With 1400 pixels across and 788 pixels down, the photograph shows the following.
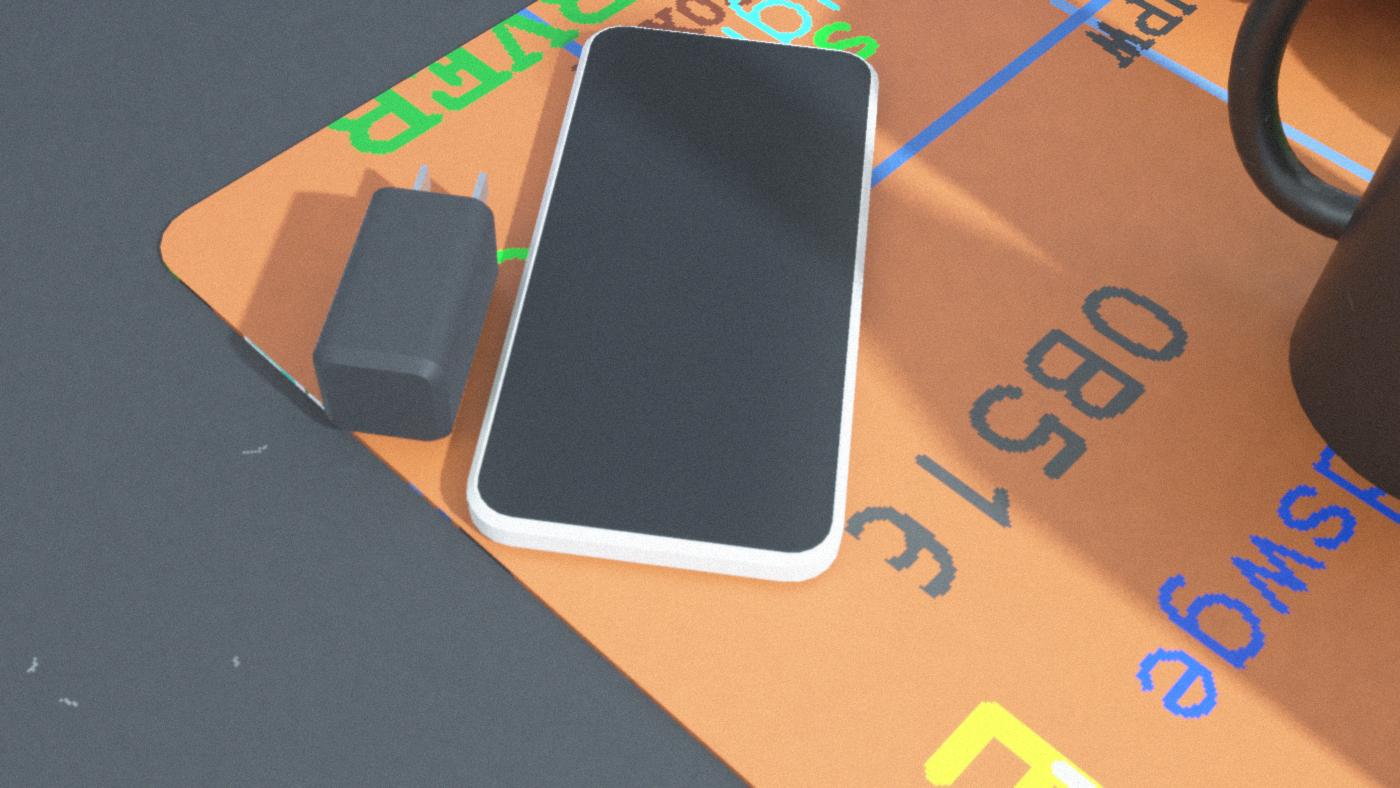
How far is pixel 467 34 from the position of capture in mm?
387

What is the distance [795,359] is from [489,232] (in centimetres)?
6.7

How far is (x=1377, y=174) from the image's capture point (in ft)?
0.973

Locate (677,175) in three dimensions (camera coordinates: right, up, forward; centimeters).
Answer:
(-0.5, 4.8, 34.6)

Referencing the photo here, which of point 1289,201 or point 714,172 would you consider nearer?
point 1289,201

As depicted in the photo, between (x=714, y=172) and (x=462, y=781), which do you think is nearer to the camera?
(x=462, y=781)

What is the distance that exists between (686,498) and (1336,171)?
0.608 ft

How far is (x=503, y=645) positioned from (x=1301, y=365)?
173 mm

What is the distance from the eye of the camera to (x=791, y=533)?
289mm

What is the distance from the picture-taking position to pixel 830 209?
341mm

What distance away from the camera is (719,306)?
1.057 ft

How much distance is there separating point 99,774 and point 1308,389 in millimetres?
242

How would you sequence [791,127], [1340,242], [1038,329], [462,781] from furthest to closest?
1. [791,127]
2. [1038,329]
3. [1340,242]
4. [462,781]

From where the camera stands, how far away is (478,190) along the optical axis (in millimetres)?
329

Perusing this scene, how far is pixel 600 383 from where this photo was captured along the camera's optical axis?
1.012 ft

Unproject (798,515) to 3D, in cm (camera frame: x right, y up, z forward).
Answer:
(1.8, -2.3, 29.1)

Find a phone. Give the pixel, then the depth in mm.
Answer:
(688, 311), 321 mm

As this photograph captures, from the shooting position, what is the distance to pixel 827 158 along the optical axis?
351 millimetres
